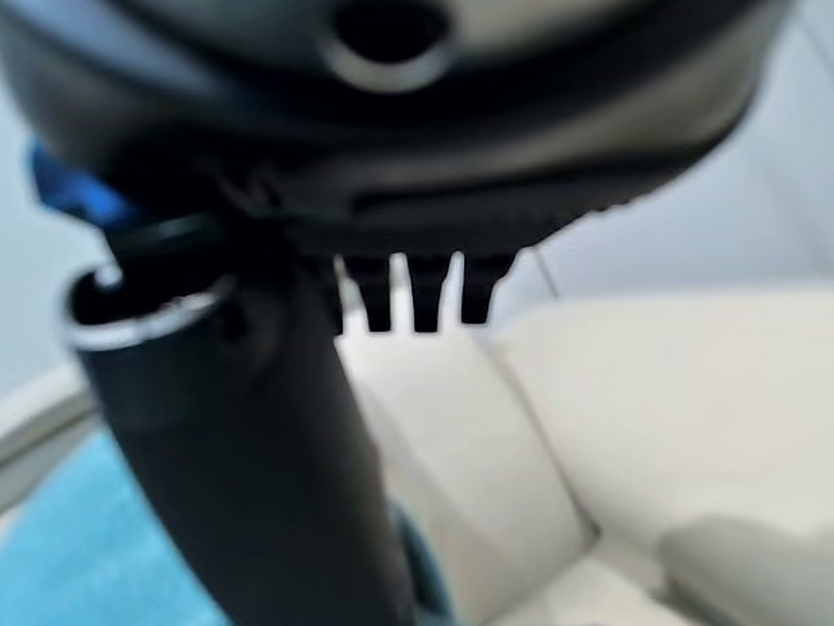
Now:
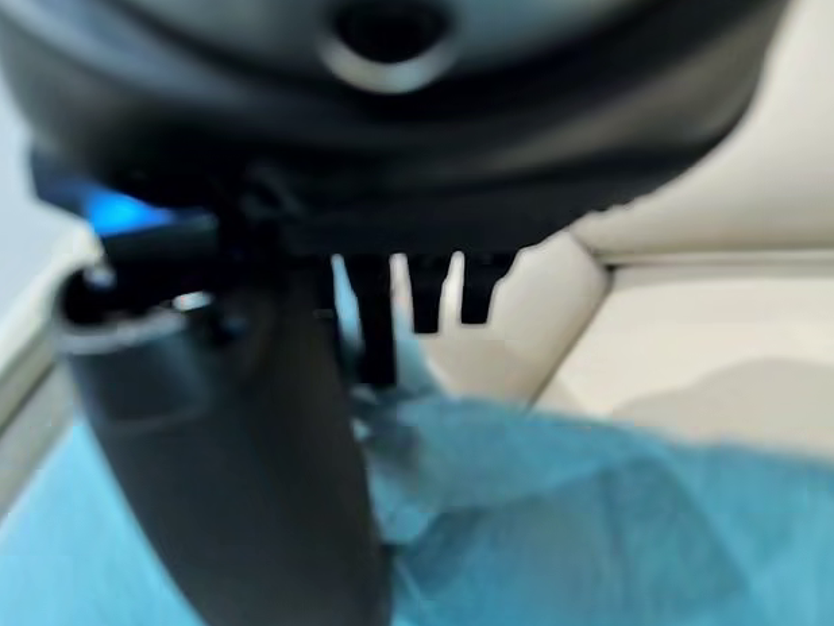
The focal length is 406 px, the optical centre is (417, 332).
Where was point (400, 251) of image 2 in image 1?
on the gripper
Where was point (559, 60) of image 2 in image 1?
on the gripper
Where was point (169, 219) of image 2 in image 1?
moved
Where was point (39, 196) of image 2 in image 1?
on the gripper
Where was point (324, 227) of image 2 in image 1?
on the gripper
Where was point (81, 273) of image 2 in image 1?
on the gripper
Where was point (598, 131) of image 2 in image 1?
on the gripper
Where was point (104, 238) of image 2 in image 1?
on the gripper
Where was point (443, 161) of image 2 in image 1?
on the gripper
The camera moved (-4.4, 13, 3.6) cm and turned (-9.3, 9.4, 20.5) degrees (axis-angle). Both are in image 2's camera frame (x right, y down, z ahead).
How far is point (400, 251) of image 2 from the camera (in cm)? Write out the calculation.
Same point in image 1: it moves with the camera, so can't triangulate
Depth by eye ≈ 6.3 cm
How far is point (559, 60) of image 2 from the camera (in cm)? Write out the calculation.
Same point in image 1: it moves with the camera, so can't triangulate
Depth by eye ≈ 4.3 cm
